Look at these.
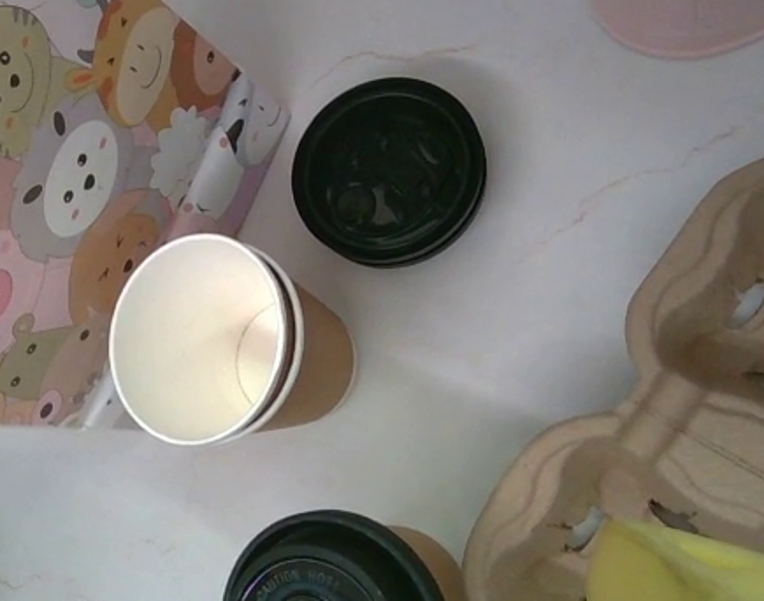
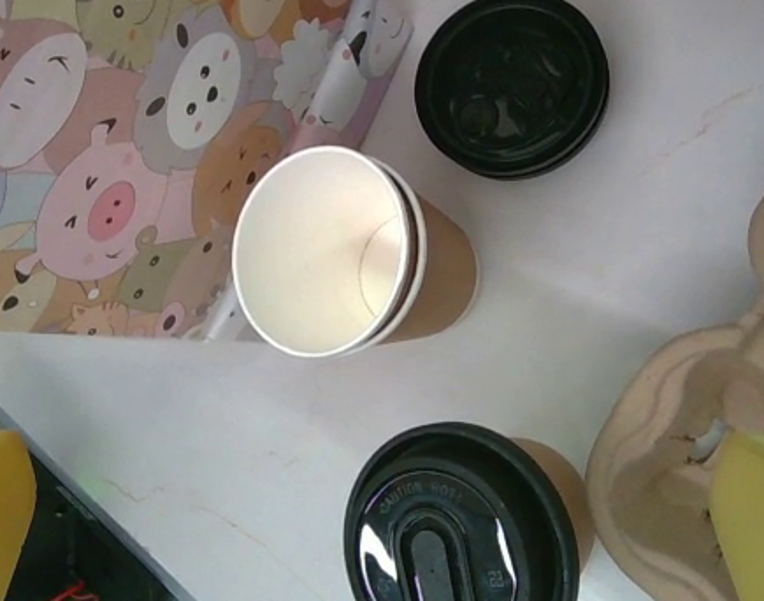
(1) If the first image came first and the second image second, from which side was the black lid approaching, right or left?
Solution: left
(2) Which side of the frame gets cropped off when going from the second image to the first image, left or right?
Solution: left
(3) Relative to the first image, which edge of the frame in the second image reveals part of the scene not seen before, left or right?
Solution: left
